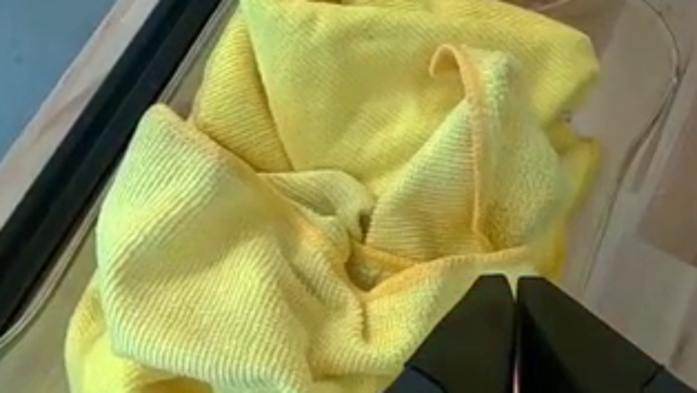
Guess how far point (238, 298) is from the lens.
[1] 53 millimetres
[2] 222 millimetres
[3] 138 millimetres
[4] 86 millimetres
2
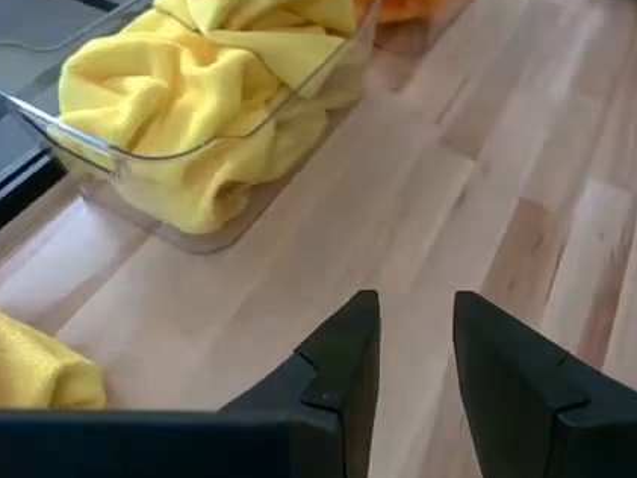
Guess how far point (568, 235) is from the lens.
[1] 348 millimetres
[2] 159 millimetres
1
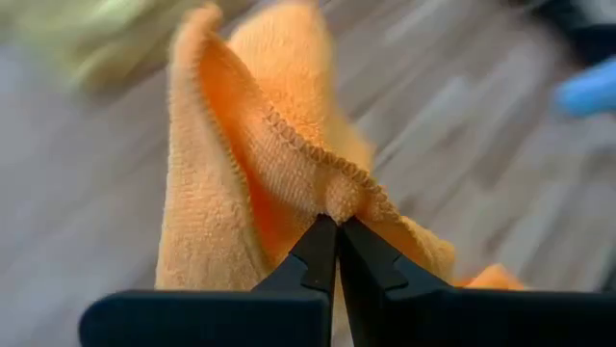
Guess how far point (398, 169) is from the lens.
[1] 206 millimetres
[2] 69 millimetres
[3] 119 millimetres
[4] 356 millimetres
4
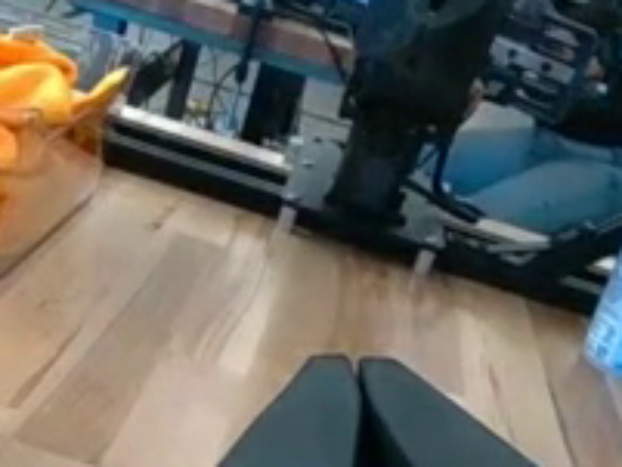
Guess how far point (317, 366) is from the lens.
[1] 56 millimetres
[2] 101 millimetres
2
